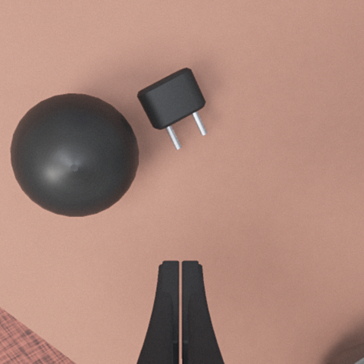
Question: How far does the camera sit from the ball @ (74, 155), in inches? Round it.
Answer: 6 in

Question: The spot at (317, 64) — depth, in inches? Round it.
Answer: 10 in

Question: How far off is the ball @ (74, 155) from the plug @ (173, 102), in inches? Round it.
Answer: 3 in

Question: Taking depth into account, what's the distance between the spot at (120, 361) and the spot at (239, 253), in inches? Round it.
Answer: 5 in

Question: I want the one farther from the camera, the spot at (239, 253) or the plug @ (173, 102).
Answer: the spot at (239, 253)

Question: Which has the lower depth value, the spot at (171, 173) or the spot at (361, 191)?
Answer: the spot at (171, 173)

